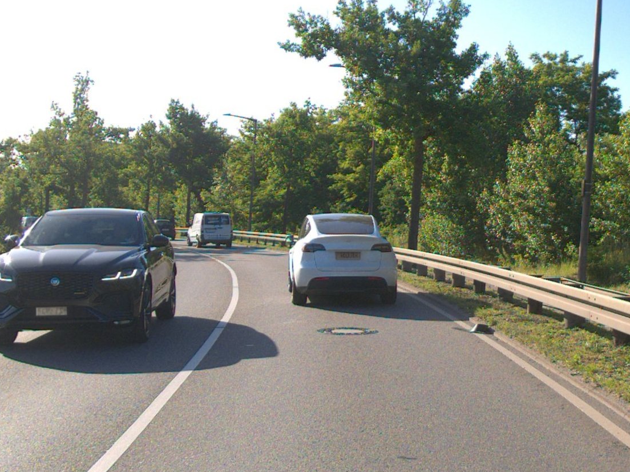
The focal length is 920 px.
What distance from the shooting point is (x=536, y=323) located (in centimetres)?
1249

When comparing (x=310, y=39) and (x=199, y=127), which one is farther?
(x=199, y=127)

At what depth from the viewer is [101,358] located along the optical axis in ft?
34.8

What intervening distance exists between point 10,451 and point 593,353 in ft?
19.4

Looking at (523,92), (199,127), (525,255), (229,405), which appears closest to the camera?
(229,405)

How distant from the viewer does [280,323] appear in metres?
13.7

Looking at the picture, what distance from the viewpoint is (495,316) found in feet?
44.0

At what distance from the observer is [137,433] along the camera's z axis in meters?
6.92

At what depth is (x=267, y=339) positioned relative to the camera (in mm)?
12083

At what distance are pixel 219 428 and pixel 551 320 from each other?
269 inches

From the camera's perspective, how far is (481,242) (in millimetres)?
37250

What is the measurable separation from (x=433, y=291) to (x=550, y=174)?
15.3 metres

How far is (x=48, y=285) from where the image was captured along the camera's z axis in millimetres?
11700

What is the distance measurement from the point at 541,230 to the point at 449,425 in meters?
26.5

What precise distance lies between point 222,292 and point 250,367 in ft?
33.7

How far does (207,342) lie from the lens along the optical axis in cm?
1161

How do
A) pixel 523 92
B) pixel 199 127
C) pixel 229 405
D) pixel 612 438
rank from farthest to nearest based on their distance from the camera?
pixel 199 127
pixel 523 92
pixel 229 405
pixel 612 438

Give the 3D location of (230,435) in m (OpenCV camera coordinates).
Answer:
(-0.60, 1.37, 6.71)

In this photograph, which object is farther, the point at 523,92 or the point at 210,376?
the point at 523,92

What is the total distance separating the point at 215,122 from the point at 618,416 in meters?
68.4

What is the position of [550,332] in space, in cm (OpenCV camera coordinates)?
(291, 114, 1123)

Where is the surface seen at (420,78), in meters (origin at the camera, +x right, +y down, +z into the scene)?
(2.92, -4.19, 25.40)

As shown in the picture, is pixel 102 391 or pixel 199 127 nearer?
pixel 102 391
